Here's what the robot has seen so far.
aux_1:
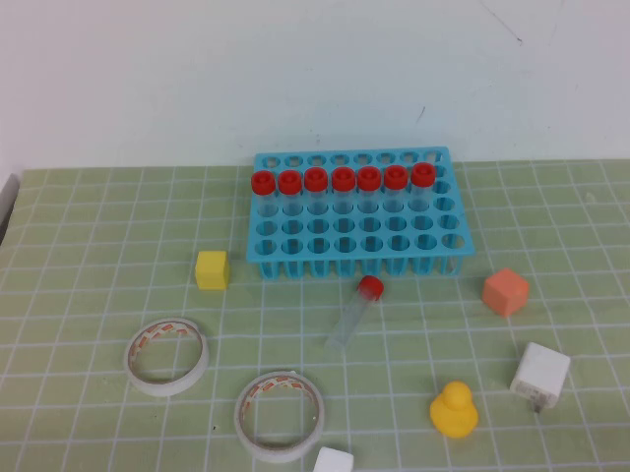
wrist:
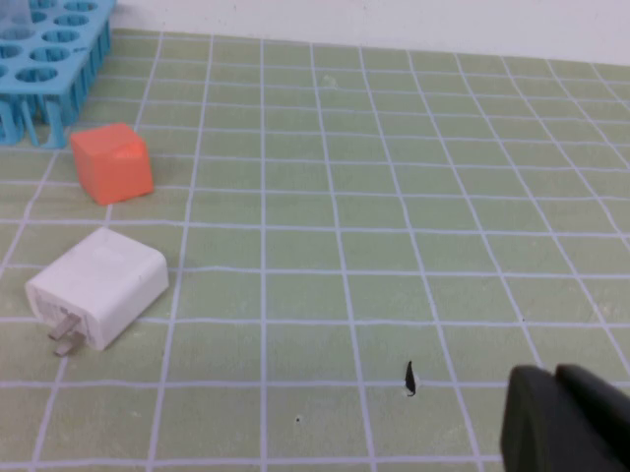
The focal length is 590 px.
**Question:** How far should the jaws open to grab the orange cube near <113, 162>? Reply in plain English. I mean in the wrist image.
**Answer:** Looks like 2.0 inches.

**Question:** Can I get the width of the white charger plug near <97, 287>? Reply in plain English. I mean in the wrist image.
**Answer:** That'd be about 2.5 inches.

